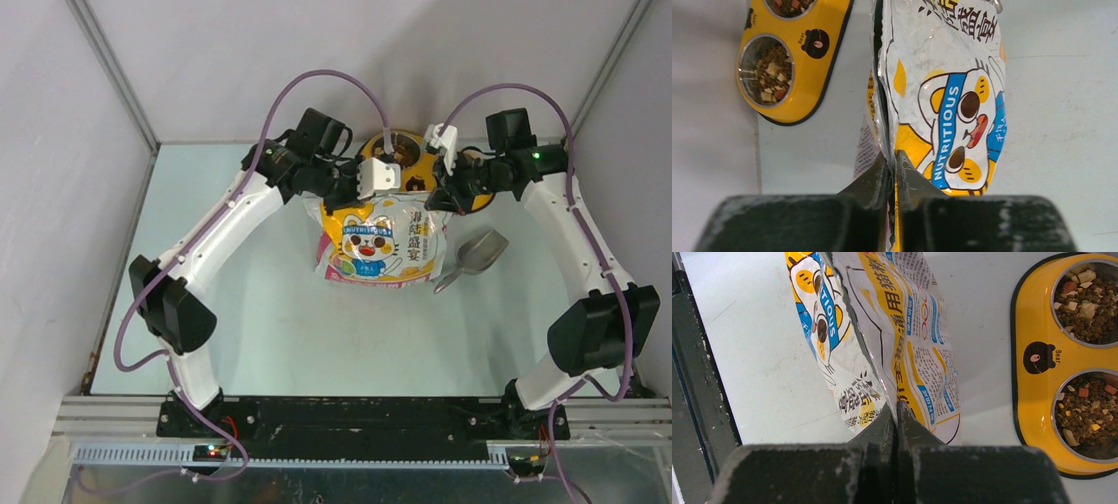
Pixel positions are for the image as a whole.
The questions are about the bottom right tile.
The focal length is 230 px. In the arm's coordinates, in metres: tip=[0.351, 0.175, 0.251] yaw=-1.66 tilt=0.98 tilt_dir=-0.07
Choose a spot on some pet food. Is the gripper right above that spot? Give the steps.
Pet food: at (1085, 296)
Going straight down, the gripper lands at: (902, 402)
Error right in the image ≈ 0.293 m
Error up in the image ≈ 0.165 m
Image right, in the arm's axes = (cos(yaw), sin(yaw)) = (cos(-1.66), sin(-1.66)) = (-0.089, -0.996)
Image up, in the arm's axes = (-sin(yaw), cos(yaw)) = (0.996, -0.089)
Move = error right × image right + error up × image up = 0.293 × (-0.089, -0.996) + 0.165 × (0.996, -0.089) = (0.138, -0.307) m
Goal = tip + move = (0.351, 0.175) + (0.138, -0.307) = (0.489, -0.132) m
Length of the move = √(0.138² + (-0.307)²) = 0.337 m
Lined up (within 0.02 m)? 0.337 ≥ 0.02, so no
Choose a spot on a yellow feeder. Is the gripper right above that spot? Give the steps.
Yellow feeder: at (1035, 320)
Going straight down, the gripper lands at: (902, 402)
Error right in the image ≈ 0.214 m
Error up in the image ≈ 0.129 m
Image right, in the arm's axes = (cos(yaw), sin(yaw)) = (cos(-1.66), sin(-1.66)) = (-0.089, -0.996)
Image up, in the arm's axes = (-sin(yaw), cos(yaw)) = (0.996, -0.089)
Move = error right × image right + error up × image up = 0.214 × (-0.089, -0.996) + 0.129 × (0.996, -0.089) = (0.109, -0.225) m
Goal = tip + move = (0.351, 0.175) + (0.109, -0.225) = (0.460, -0.050) m
Length of the move = √(0.109² + (-0.225)²) = 0.250 m
Lined up (within 0.02 m)? 0.250 ≥ 0.02, so no
